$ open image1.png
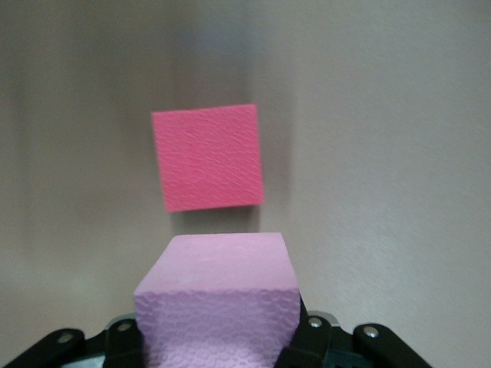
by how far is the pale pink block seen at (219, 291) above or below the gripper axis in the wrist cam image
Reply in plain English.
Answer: Approximately 1.0 in up.
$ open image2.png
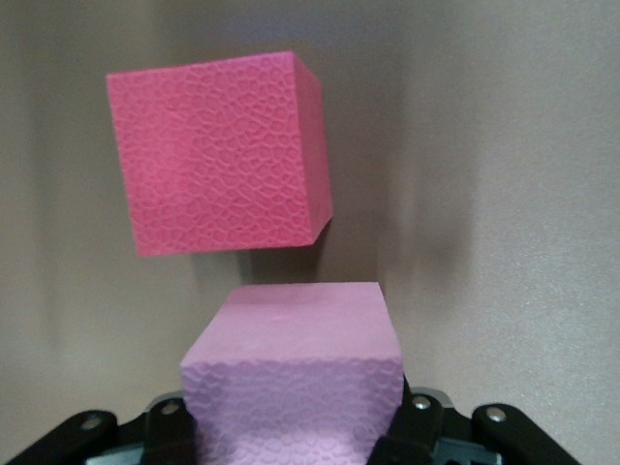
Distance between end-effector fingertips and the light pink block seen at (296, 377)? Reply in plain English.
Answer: I estimate 2.4 in.
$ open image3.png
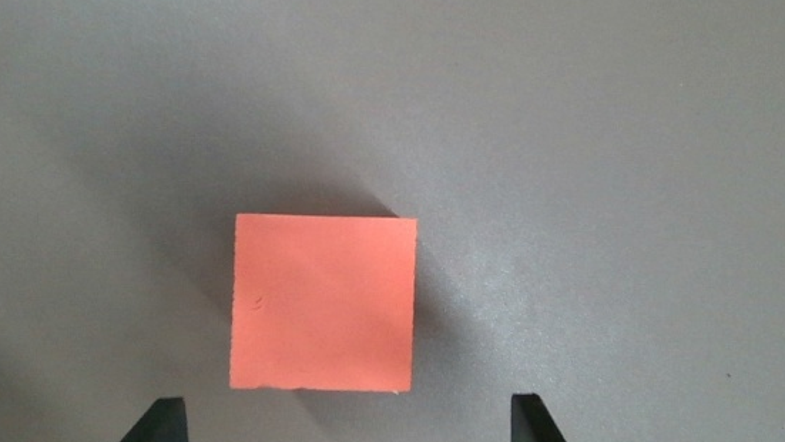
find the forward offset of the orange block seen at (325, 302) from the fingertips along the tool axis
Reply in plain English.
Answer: Estimated 1.0 in.
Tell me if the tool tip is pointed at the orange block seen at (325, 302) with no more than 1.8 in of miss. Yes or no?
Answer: Yes
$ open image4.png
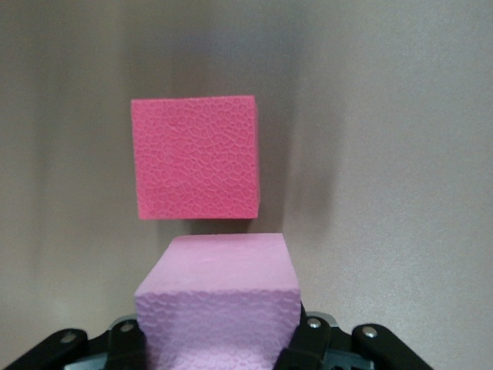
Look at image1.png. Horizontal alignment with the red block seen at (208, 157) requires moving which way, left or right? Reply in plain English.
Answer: For the red block seen at (208, 157), it's left.
